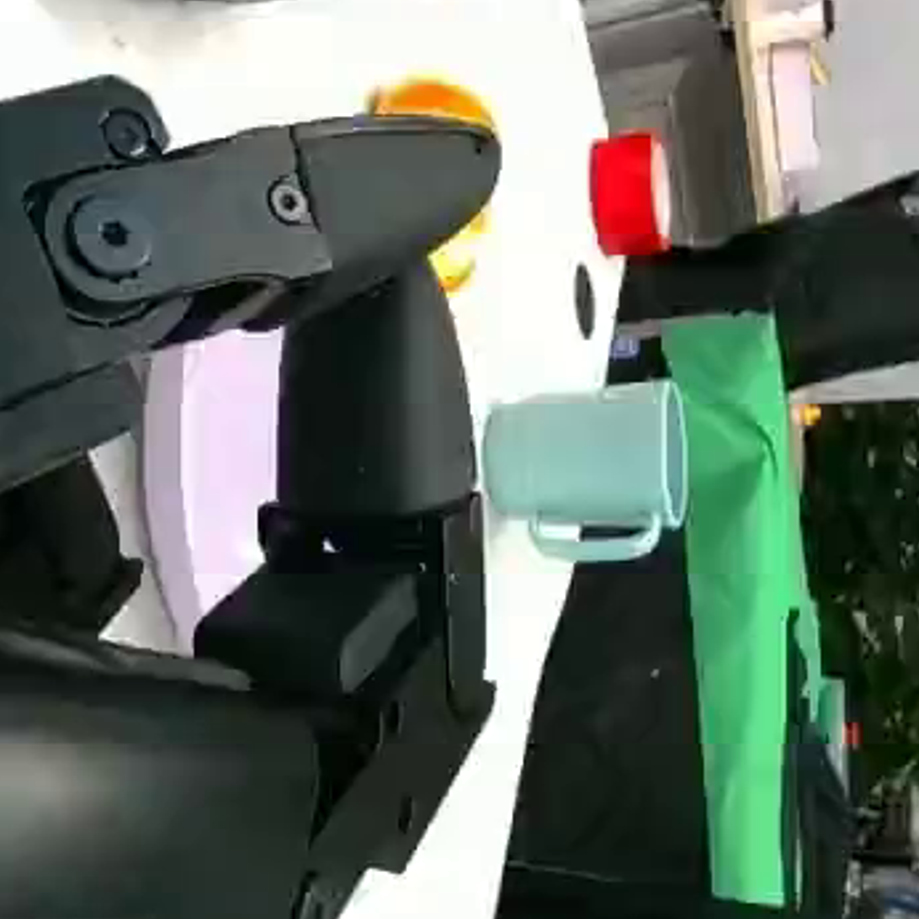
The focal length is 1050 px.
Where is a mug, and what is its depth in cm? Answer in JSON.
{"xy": [585, 463], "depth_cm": 54.5}
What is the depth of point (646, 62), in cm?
193.2
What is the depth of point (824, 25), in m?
1.76
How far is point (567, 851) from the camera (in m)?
0.89
